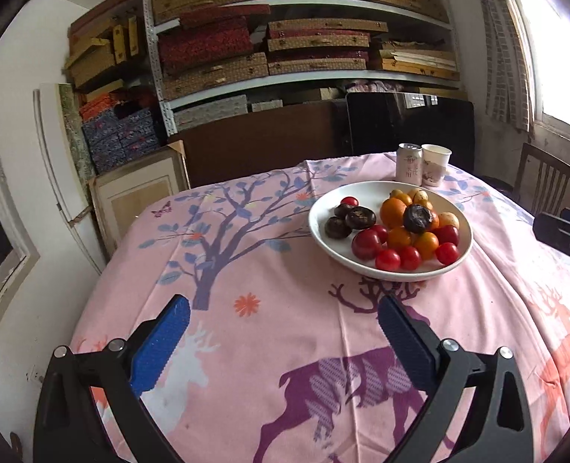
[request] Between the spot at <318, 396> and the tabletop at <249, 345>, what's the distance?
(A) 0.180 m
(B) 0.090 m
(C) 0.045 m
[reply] B
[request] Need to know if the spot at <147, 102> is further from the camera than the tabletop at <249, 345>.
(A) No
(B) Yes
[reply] B
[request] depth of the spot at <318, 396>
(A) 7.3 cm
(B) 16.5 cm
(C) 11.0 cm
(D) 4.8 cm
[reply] B
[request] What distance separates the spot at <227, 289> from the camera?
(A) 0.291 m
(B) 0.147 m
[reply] A
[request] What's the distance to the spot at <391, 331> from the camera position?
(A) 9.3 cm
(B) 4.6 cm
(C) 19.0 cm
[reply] A
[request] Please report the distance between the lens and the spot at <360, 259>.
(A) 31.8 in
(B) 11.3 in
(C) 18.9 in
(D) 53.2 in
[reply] B
